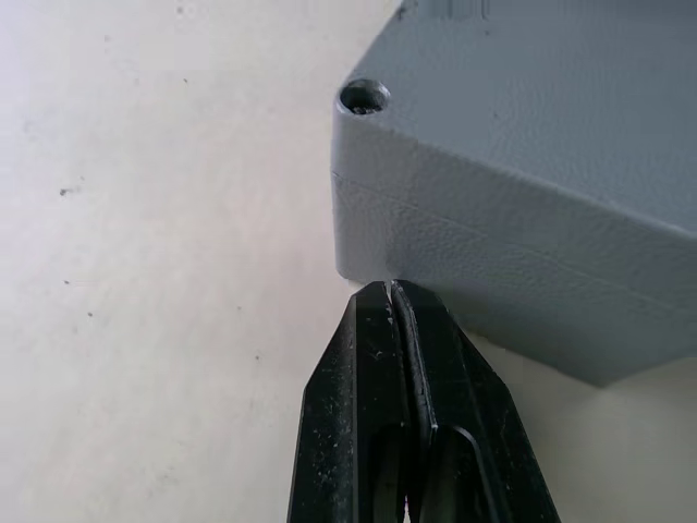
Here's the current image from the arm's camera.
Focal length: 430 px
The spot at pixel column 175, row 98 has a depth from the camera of 142 millimeters.
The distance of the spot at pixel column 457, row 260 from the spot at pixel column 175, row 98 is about 113 millimeters.
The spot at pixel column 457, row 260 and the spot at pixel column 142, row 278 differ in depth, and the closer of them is the spot at pixel column 457, row 260.
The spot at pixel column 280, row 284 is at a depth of 111 millimeters.
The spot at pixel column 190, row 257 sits 114 millimeters from the camera.
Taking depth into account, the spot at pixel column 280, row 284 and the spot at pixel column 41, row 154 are 88 millimeters apart.
